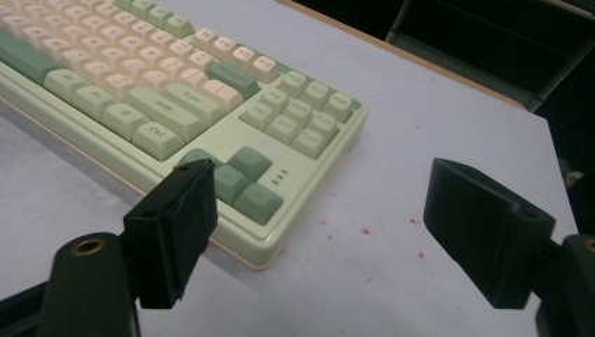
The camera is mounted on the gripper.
1. Down or up: in the picture, where is the Ctrl key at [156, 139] compared with the green space bar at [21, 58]?
down
2. Is the Ctrl key positioned on the right or on the left of the green space bar, as seen in the image?
right
3. Which way must the keyboard at [162, 96] move to reach the green space bar, left or right?
left
4. Is the Ctrl key too wide for the fingers, given they open to 5cm? (yes/no)
no
